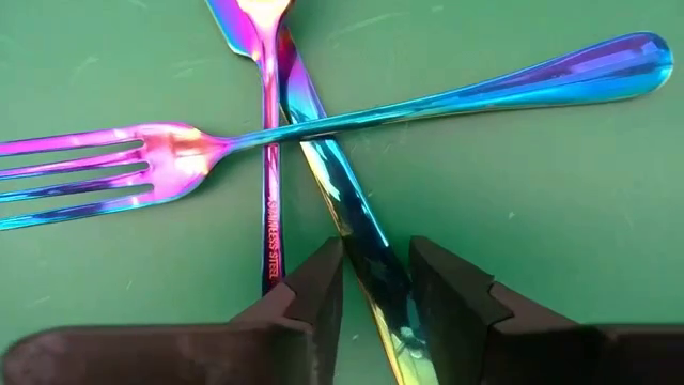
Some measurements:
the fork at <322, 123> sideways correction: 17 mm to the left
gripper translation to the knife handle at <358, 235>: 6 mm to the left, 9 mm up, 2 mm back
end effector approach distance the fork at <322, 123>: 7 mm
